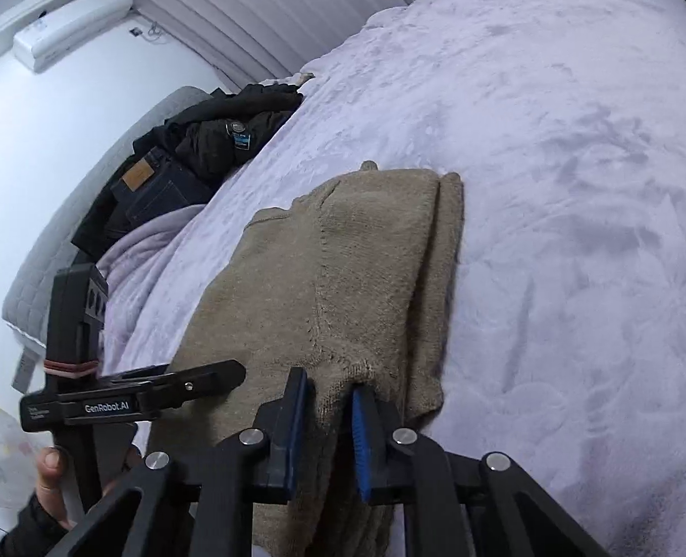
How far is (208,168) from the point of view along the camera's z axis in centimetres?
75.0

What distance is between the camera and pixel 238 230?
475mm

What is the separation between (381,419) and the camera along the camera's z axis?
0.285 feet

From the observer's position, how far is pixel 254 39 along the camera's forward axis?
1586 millimetres

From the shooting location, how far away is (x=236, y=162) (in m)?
0.777

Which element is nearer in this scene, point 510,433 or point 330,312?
point 510,433

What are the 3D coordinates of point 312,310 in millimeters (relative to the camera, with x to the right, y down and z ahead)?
(-16, 17, 164)

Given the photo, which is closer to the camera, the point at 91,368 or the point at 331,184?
the point at 91,368

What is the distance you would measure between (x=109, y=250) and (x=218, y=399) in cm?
82.1

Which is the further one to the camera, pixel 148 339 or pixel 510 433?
pixel 148 339

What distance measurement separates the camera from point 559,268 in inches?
4.56

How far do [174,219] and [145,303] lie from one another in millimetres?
253

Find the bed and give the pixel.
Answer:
(588, 208)

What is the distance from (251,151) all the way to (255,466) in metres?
0.801

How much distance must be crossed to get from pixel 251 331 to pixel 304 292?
49 mm

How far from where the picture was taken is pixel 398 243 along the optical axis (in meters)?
0.152

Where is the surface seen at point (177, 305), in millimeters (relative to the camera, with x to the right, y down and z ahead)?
(-267, 41, 454)

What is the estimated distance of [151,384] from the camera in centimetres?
13.1
